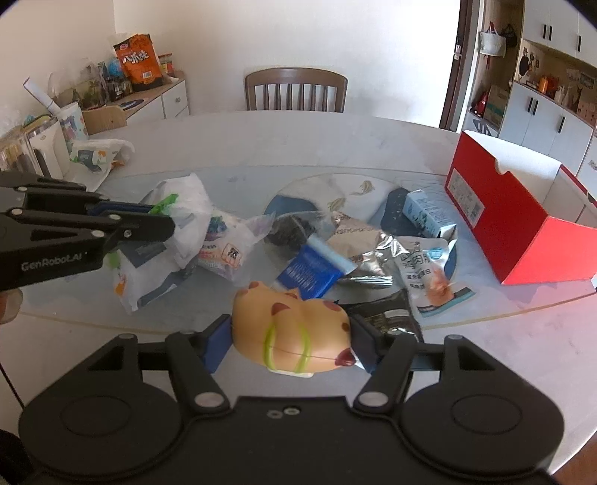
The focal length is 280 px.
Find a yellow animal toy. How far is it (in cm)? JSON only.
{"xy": [291, 328], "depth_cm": 12.6}
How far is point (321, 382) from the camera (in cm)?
18.8
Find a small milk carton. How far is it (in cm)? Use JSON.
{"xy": [425, 213], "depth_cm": 28.5}
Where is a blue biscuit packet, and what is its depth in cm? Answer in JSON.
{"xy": [309, 269], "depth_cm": 19.8}
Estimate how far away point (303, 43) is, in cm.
91.0
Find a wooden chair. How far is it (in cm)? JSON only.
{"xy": [296, 76], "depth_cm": 98.8}
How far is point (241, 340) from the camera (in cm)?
13.0
